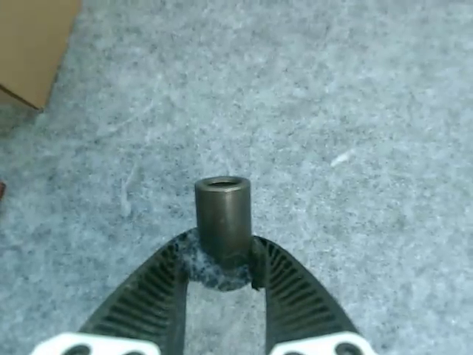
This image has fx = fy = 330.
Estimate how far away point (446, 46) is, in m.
0.170
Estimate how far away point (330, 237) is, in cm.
15.4
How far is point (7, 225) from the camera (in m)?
0.155
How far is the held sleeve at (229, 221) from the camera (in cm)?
10.4
